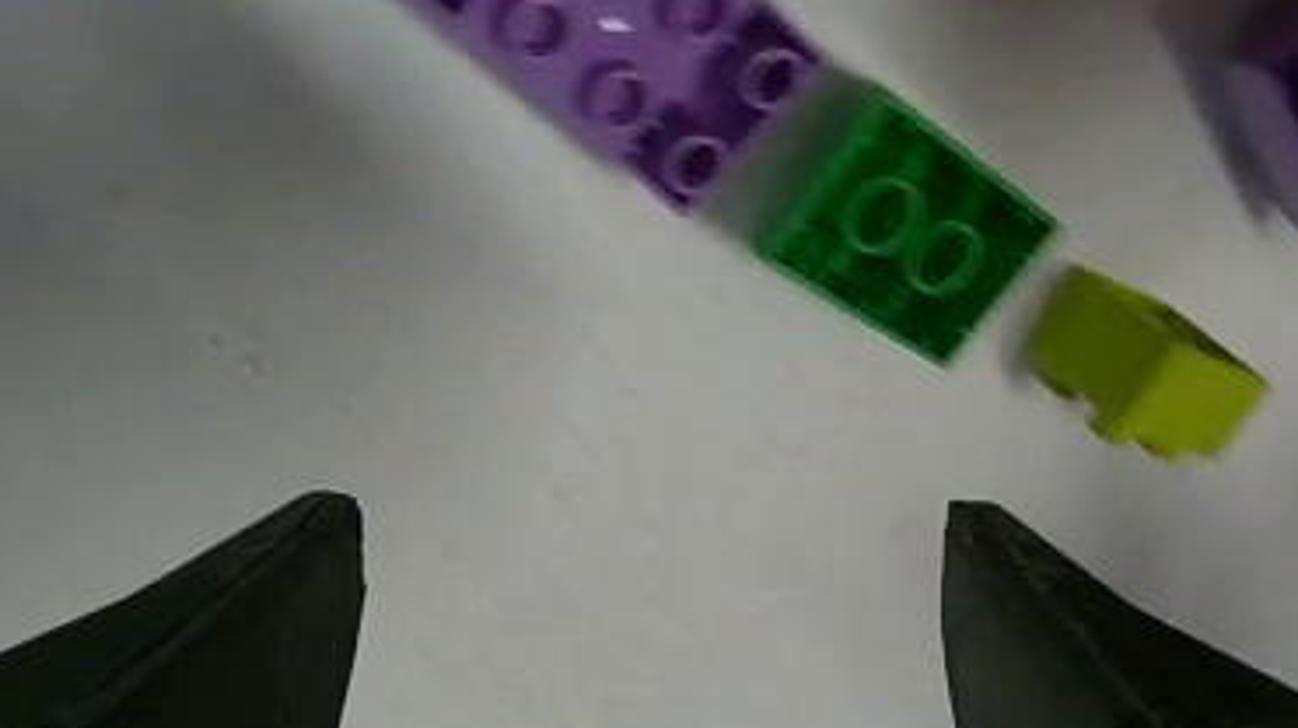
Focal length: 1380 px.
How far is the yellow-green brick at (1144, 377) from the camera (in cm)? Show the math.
Real span: about 4.4 cm
Edges: (1044, 310), (1233, 437)
Span in the image = sqrt((1233 - 1044)^2 + (437 - 310)^2) = 228 px
Distance = focal length * real span / span in the image = 1380 * 4.4 / 228 = 26.6 cm
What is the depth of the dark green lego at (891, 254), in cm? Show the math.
Real span: about 3.1 cm
Edges: (855, 310), (960, 153)
Span in the image = sqrt((960 - 855)^2 + (310 - 153)^2) = 189 px
Distance = focal length * real span / span in the image = 1380 * 3.1 / 189 = 22.6 cm
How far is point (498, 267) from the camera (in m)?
0.22
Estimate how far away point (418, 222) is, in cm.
20.8
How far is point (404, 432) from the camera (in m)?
0.23
